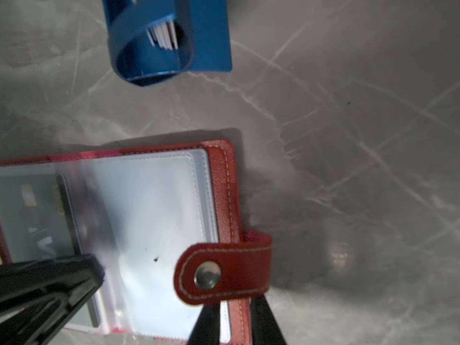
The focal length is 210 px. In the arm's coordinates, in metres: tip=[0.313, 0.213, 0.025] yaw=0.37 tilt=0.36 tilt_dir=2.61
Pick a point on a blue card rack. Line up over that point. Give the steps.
Blue card rack: at (202, 40)
Going straight down, the gripper lands at: (234, 280)
Error right in the picture ≈ -0.011 m
Error up in the picture ≈ 0.103 m
Picture right, in the arm's axes = (cos(yaw), sin(yaw)) = (cos(0.37), sin(0.37)) = (0.932, 0.362)
Picture up, in the arm's axes = (-sin(yaw), cos(yaw)) = (-0.362, 0.932)
Move = error right × picture right + error up × picture up = -0.011 × (0.932, 0.362) + 0.103 × (-0.362, 0.932) = (-0.048, 0.092) m
Target = tip + move = (0.313, 0.213) + (-0.048, 0.092) = (0.265, 0.305) m
Distance to move = √((-0.048)² + 0.092²) = 0.104 m
Lined up before the move (within 0.02 m)? 0.104 ≥ 0.02, so no
